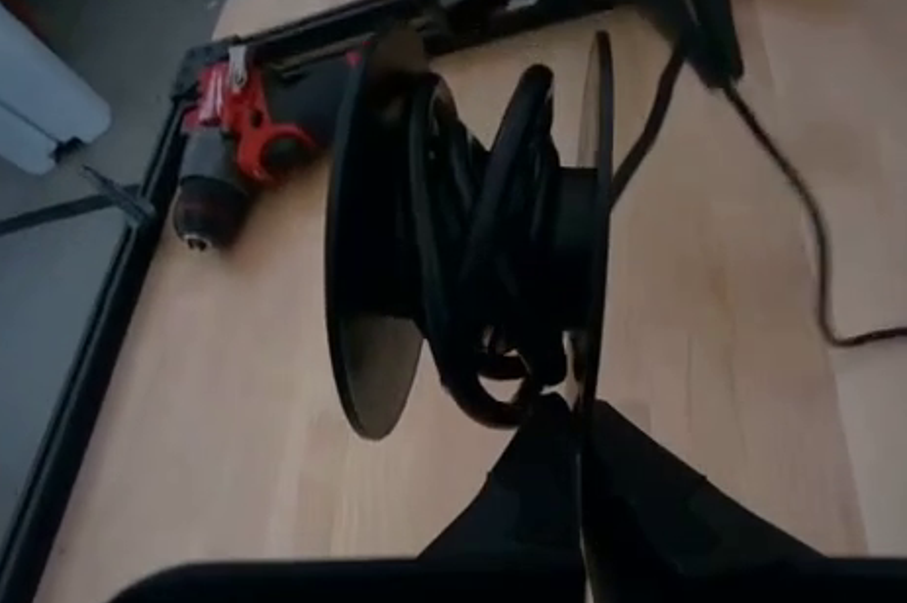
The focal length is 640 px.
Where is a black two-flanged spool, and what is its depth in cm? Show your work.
Position in the image: (469, 226)
Opposite edges: (328, 231), (608, 239)
Apparent span = √((608 - 328)² + (239 - 231)²) = 280 px
True span ≈ 4.5 cm
Depth = focal length · true span / apparent span = 640 · 4.5 / 280 = 10.3 cm
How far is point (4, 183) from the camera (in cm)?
221.4
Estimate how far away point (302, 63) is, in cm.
53.2
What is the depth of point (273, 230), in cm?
47.2
